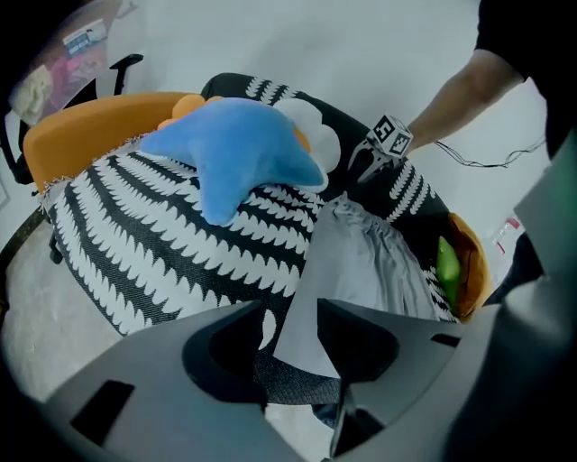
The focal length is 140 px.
Q1. Tell which is farther away: the surface at column 384, row 240 or the surface at column 290, row 105.
A1. surface at column 384, row 240

Q2. Tell me how far it is between the surface at column 397, row 255 and the surface at column 384, row 240. [cm]
A2. 6.6

Q3. is the surface at column 397, row 255 nearer to camera compared to the surface at column 268, row 289
Yes or no?
A3. No

Q4. How far does the camera sit from the surface at column 211, row 235 (cm)?
A4. 17.0

Q5. Could you check which is nearer to the camera, the surface at column 221, row 173 or the surface at column 380, row 255?
A5. surface at column 221, row 173

Q6. How far is the surface at column 211, row 235 away from the surface at column 290, row 105 (cm)?
A6. 44.4

